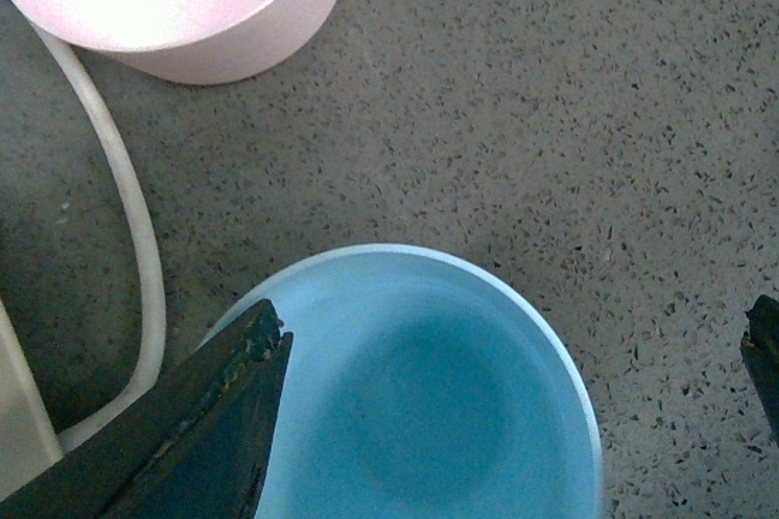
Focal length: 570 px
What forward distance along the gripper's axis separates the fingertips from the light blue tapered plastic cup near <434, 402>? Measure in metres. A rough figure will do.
0.04 metres.
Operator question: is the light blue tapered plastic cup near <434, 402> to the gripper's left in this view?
Yes.
